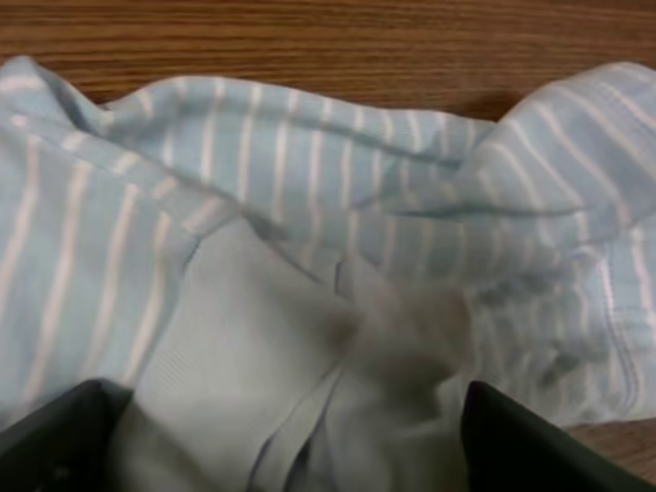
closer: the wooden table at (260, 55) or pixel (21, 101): pixel (21, 101)
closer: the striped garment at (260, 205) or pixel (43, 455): pixel (43, 455)
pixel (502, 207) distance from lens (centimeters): 12.7
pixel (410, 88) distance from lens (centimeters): 14.5
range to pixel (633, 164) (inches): 4.9
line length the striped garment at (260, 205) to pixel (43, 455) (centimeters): 7.2
